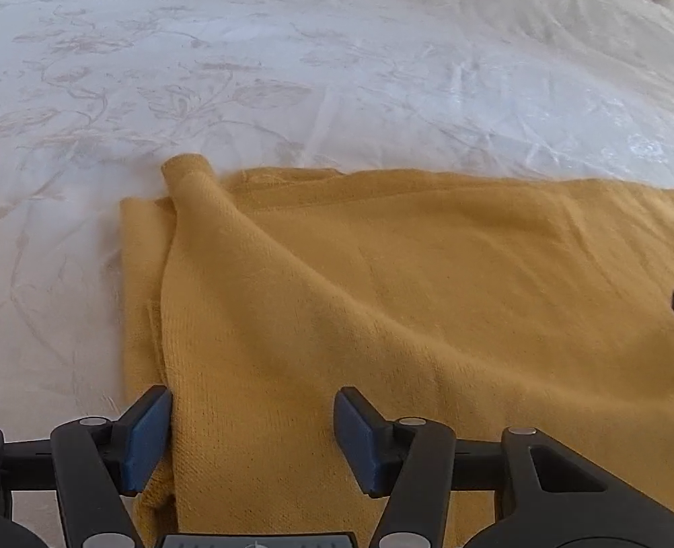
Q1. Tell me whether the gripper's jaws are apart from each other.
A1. Yes, they are apart.

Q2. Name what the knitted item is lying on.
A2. A pale, floral-patterned fabric

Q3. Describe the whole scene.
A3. A mustard-yellow knit item, loosely folded, lies on a pale fabric surface with a faint floral pattern. The two dark jaws of a gripper with blue pads reach in from the bottom of the view, over the left part of the knit.

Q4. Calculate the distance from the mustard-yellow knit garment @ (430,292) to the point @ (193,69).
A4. approx. 28.3 cm

